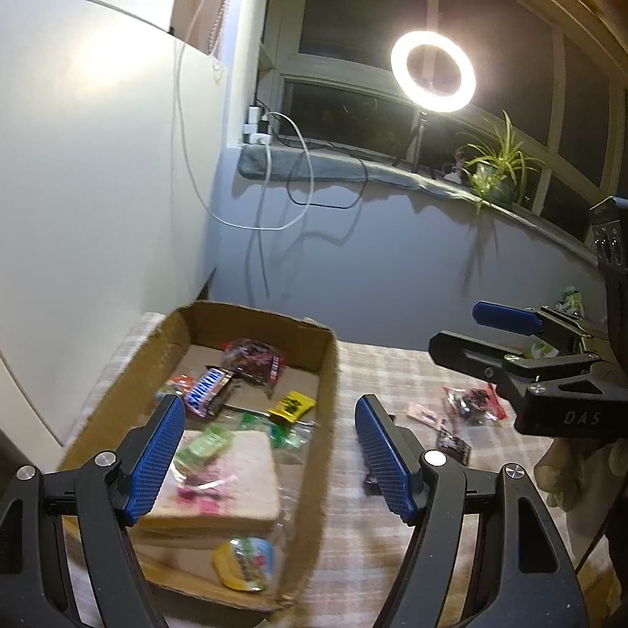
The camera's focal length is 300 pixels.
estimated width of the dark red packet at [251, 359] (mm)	61
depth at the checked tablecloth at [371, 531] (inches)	7
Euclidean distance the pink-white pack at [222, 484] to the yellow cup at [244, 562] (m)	0.06
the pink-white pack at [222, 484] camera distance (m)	0.18
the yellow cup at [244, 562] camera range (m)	0.15
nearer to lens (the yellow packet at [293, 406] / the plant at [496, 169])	yellow packet
